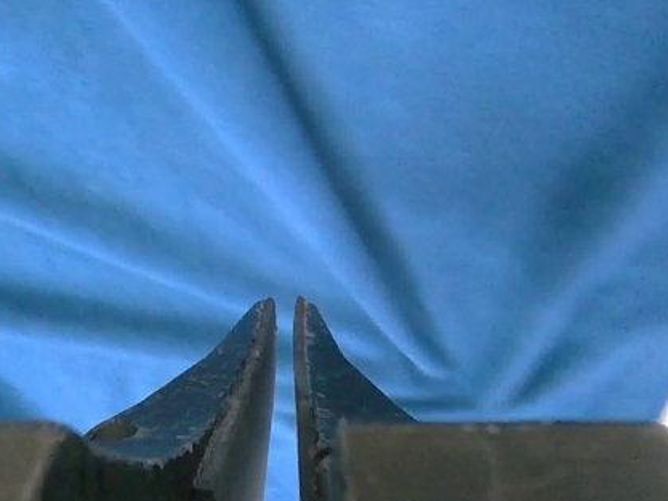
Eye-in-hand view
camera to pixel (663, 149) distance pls about 17.9 cm
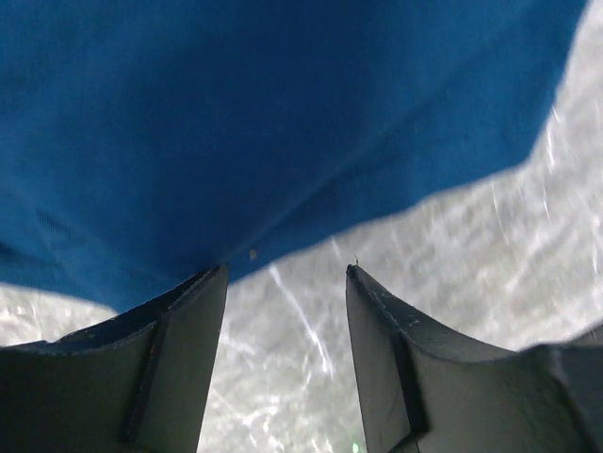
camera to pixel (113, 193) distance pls about 12.3 cm
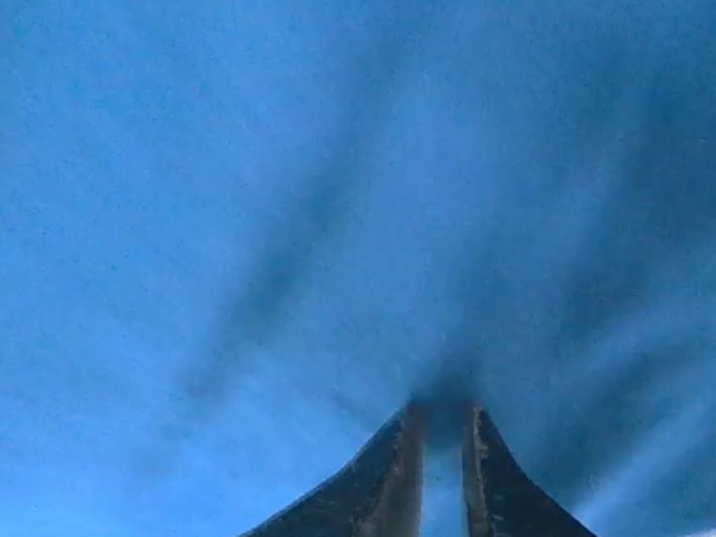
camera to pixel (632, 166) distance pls about 12.9 cm
